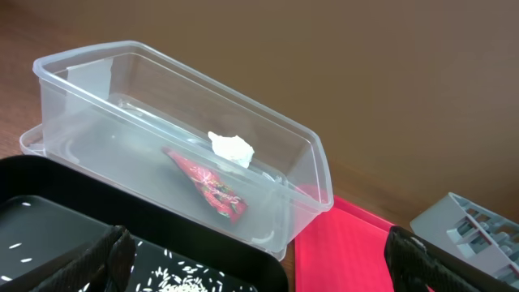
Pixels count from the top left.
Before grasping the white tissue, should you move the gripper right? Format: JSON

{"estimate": false}

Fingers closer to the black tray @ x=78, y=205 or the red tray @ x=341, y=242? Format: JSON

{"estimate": "black tray"}

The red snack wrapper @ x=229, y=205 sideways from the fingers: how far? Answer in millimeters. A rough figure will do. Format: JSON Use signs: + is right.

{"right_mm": -32}

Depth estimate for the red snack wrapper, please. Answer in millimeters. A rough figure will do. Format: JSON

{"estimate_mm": 282}

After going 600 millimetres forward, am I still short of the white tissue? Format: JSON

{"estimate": false}

